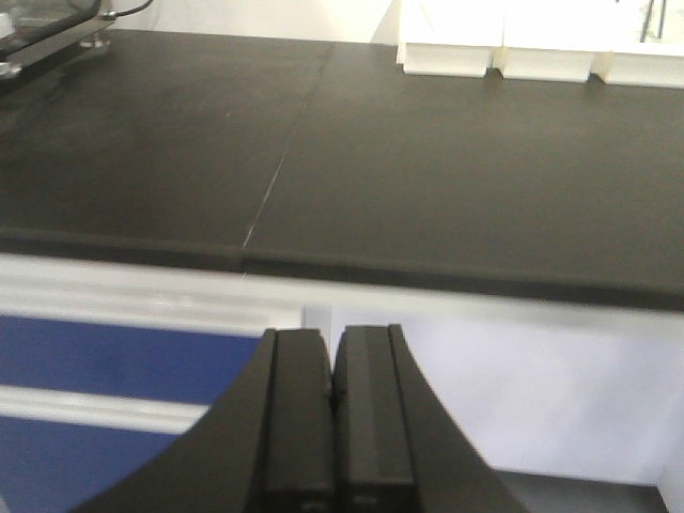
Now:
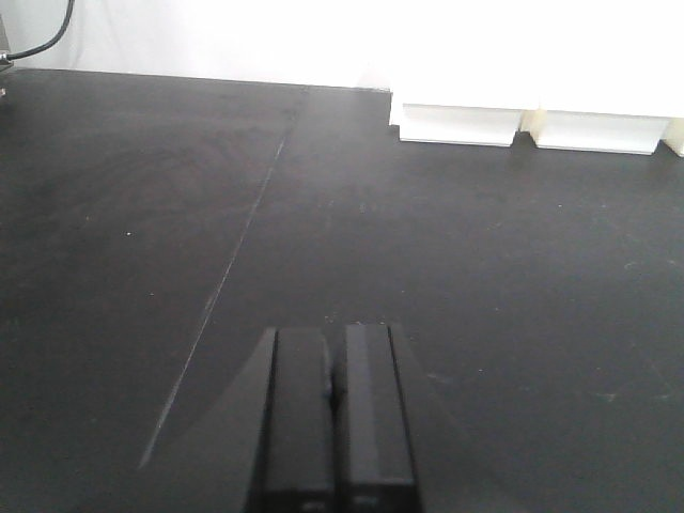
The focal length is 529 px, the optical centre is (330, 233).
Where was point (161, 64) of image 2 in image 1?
[221, 26]
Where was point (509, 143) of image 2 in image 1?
[482, 75]
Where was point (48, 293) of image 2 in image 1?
[191, 135]
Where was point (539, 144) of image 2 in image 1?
[504, 75]
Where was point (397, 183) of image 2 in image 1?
[401, 94]
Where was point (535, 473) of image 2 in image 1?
[470, 198]
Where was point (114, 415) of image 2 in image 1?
[248, 176]
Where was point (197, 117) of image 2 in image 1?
[255, 58]
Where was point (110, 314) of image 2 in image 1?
[231, 144]
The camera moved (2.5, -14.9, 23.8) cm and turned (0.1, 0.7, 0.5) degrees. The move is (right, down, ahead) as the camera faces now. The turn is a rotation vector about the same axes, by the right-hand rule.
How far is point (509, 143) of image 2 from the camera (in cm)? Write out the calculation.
Same point in image 1: (482, 75)
Lens distortion: small
With the camera's turn undone = (482, 75) rotated by (-0.1, -0.7, -0.5) degrees = (474, 75)
Disparity in y = 75 − 143 = -68 px
Pixels from centre = 75 − 233 = -158 px
Depth = (focal length × move down − pixels from centre × move ahead) ÷ disparity = (529 × (-14.9) − (-158) × 23.8) ÷ (-68) = (-7882.1 − (-3760.4)) ÷ (-68) = -4121.7 ÷ (-68) = 60.6 cm
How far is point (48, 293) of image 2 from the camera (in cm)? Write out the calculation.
Same point in image 1: (191, 135)
Lens distortion: small
With the camera's turn undone = (191, 135) rotated by (-0.1, -0.7, -0.5) degrees = (183, 137)
Disparity in y = 137 − 293 = -156 px
Pixels from centre = 137 − 233 = -96 px
Depth = (focal length × move down − pixels from centre × move ahead) ÷ disparity = (529 × (-14.9) − (-96) × 23.8) ÷ (-156) = (-7882.1 − (-2284.8)) ÷ (-156) = -5597.3 ÷ (-156) = 35.9 cm
